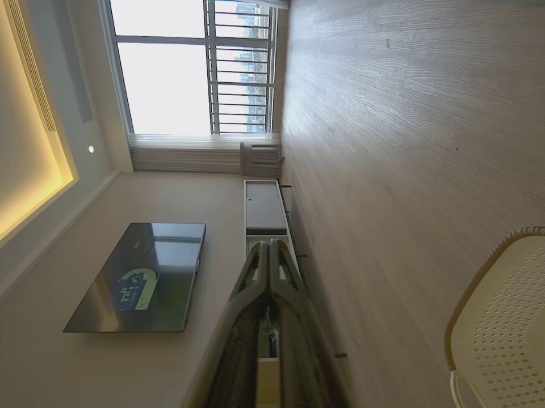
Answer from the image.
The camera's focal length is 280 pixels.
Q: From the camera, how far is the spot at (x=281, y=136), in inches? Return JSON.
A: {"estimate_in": 141.8}
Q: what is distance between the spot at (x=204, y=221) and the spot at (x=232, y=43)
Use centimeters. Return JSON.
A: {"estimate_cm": 219.7}
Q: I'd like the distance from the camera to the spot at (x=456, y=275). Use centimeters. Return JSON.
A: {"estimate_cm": 66.9}
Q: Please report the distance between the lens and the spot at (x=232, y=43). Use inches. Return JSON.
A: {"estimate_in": 131.9}
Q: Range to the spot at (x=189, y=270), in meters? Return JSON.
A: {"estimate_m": 2.159}
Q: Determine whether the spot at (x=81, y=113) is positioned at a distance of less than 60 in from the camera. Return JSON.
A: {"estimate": false}
